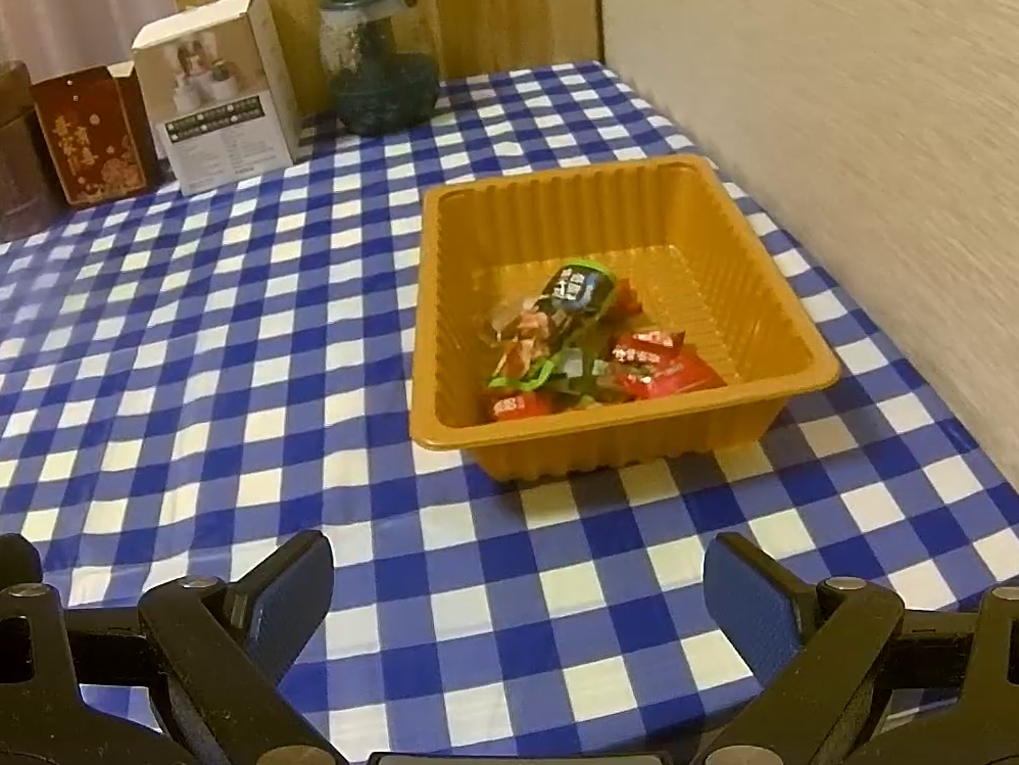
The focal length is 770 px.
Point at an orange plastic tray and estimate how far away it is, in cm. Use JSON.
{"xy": [660, 224], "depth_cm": 57.0}
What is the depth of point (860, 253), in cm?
48.5
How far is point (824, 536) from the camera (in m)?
0.359
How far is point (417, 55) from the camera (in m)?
0.770
